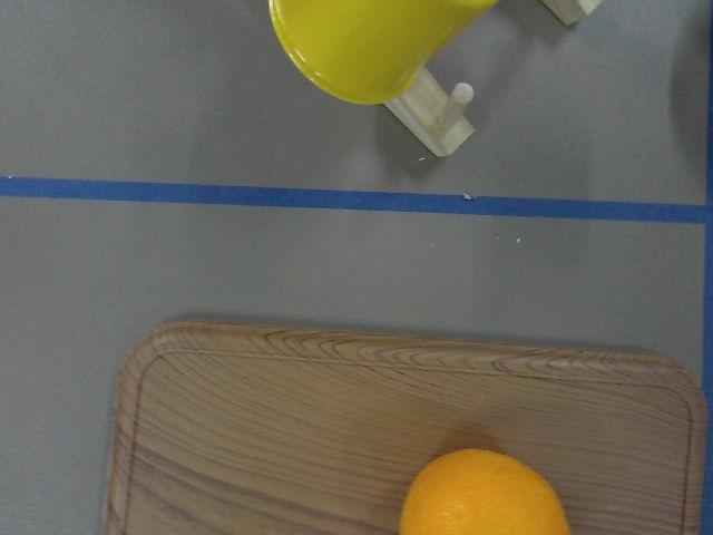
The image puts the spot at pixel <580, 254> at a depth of 278 mm.
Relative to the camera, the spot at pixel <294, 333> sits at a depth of 262 mm.
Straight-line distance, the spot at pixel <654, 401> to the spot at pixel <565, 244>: 91 mm.
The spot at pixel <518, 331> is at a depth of 276 mm.
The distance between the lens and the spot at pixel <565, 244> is 278 mm.
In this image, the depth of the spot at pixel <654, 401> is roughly 264 mm.
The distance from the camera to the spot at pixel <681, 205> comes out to 281 mm.
